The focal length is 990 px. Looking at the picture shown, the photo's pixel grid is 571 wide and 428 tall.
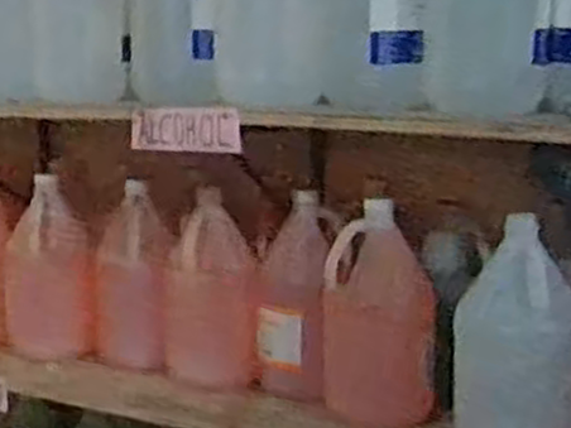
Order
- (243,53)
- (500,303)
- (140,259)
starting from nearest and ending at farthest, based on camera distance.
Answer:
(500,303) → (243,53) → (140,259)

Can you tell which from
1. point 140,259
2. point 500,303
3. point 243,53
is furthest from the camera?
point 140,259

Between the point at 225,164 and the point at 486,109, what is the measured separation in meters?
0.573

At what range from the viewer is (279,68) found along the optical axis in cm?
137.0

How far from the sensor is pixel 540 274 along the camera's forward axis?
116.4 cm

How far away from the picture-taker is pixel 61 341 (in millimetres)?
1667

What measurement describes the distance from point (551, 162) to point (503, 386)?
30.2 centimetres

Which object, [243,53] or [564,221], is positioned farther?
[243,53]

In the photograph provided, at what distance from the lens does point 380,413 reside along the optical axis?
137.2 cm

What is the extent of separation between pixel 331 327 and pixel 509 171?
1.098 feet

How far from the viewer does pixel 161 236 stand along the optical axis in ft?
5.145

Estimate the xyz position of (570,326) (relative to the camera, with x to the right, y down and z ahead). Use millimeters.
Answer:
(330, 131, 1148)

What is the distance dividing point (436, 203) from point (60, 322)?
663 millimetres

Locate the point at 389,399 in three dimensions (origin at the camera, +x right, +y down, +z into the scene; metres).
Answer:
(0.145, 0.258, 1.364)

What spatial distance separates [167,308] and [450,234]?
1.488ft

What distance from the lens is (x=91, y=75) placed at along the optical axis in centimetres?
163.0

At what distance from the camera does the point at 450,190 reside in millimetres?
1518

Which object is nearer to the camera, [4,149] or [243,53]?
[243,53]

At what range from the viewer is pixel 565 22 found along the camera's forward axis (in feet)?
3.950

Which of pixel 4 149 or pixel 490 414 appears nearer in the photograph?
pixel 490 414

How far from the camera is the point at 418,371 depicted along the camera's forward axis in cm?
133.3

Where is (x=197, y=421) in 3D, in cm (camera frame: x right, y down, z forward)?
(-13.4, 31.6, 148.6)

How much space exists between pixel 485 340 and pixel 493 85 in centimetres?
32.5
